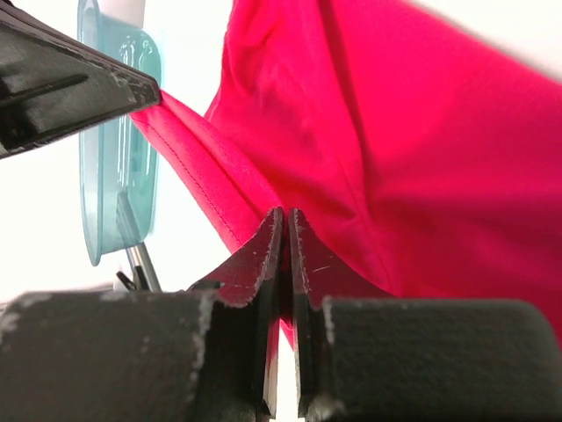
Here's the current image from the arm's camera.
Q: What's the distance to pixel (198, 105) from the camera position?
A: ~36.4 cm
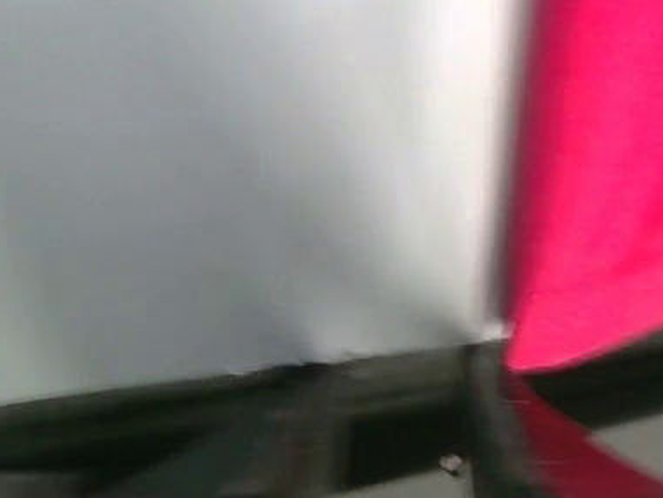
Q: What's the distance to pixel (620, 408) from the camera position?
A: ~17.7 cm
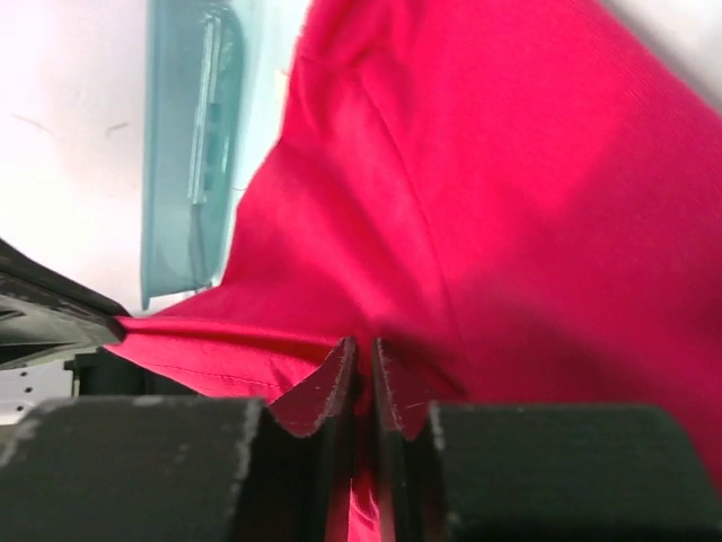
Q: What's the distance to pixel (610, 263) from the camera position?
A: ~10.5 cm
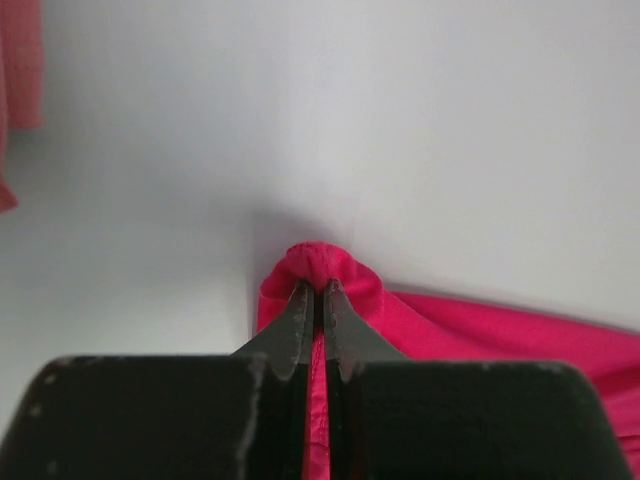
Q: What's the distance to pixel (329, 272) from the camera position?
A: ~14.8 cm
